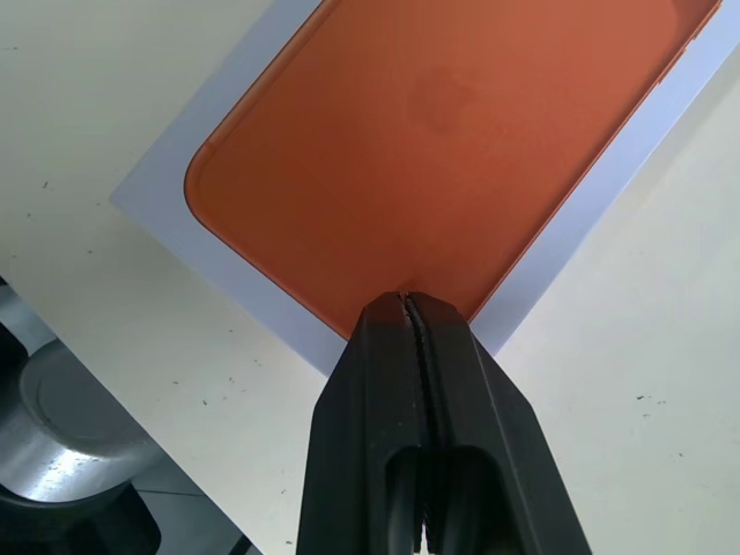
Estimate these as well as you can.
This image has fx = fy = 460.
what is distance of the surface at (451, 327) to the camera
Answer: approximately 3.0 inches
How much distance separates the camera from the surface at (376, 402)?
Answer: approximately 2.4 inches
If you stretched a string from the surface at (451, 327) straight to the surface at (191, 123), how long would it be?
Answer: approximately 3.0 inches
